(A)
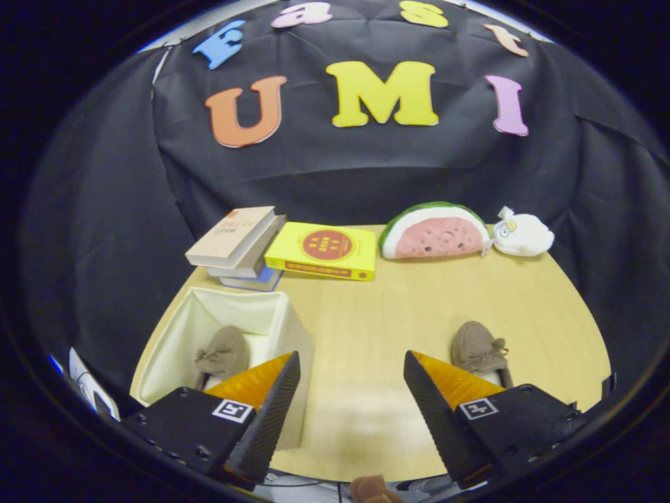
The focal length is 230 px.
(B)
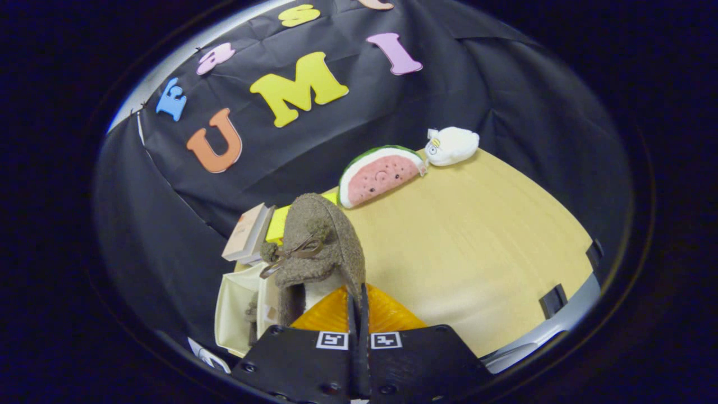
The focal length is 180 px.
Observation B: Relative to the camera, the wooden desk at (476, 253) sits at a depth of 30.8 centimetres.
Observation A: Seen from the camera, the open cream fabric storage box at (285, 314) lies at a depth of 26.8 centimetres.
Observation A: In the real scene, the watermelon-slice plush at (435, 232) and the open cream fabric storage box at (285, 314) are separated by 40.8 centimetres, point to point.
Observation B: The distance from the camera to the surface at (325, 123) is 68.2 centimetres.
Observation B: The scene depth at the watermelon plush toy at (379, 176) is 53.6 centimetres.
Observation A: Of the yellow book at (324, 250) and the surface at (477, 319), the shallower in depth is the surface at (477, 319).
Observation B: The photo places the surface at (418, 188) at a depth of 55.6 centimetres.
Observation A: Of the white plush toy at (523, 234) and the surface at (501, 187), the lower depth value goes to the white plush toy at (523, 234).
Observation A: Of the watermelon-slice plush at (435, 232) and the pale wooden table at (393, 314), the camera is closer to the pale wooden table.
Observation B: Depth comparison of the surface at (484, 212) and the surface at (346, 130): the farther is the surface at (346, 130).
